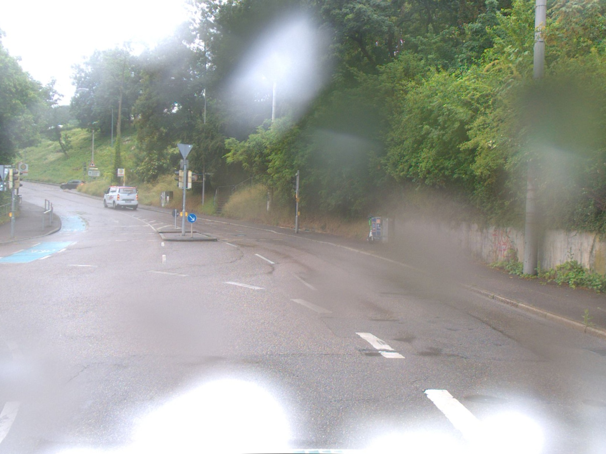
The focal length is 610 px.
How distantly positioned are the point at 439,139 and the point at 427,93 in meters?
1.49

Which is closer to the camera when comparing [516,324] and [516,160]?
[516,324]

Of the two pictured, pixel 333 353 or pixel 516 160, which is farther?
pixel 516 160

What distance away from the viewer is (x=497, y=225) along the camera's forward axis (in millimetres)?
17799

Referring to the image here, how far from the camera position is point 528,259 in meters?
15.4

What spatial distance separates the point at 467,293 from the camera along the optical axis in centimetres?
1297

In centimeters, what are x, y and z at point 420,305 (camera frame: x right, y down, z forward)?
(211, 135, 1105)

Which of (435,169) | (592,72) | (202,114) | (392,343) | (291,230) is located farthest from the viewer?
(202,114)

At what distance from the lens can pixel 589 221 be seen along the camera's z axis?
13449 mm

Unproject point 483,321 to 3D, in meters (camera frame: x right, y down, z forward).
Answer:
(2.84, 1.41, 9.70)

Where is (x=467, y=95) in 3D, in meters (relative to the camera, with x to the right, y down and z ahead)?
(4.90, -3.73, 18.34)

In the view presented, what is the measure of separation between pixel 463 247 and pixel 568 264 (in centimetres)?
638

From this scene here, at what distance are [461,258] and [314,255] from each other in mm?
4925

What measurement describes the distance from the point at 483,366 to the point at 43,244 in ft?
75.4

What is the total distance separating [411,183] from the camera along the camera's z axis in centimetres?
2363

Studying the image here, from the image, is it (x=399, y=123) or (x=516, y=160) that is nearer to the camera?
(x=516, y=160)

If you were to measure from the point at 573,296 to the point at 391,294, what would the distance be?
3.41 meters

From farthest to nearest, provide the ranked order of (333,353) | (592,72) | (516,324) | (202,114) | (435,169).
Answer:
(202,114) → (435,169) → (592,72) → (516,324) → (333,353)

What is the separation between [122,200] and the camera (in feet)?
173

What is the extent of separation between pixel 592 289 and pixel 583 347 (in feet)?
17.0

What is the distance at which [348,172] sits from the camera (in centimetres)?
2807

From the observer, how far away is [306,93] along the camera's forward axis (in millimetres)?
35538

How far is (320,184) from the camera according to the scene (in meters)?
35.6
